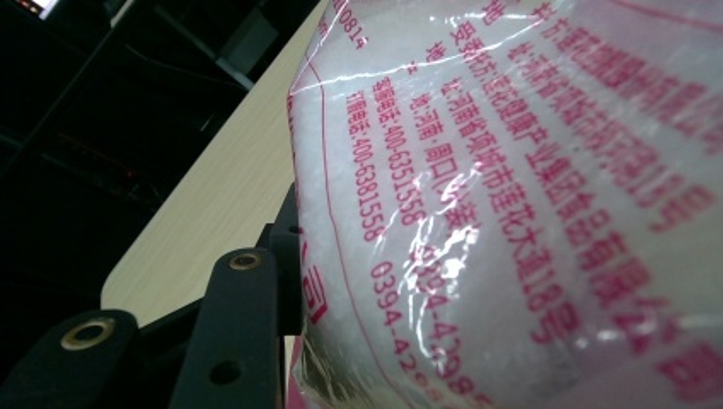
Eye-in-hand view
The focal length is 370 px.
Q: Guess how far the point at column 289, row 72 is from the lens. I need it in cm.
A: 45.0 cm
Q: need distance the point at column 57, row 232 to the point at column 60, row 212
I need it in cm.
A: 6.9 cm
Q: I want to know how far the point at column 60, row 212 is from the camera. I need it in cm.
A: 122.1 cm
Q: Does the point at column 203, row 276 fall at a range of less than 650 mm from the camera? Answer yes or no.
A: Yes
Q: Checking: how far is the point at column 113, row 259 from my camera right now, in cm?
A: 132.9 cm
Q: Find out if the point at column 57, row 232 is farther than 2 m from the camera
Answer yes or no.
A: No
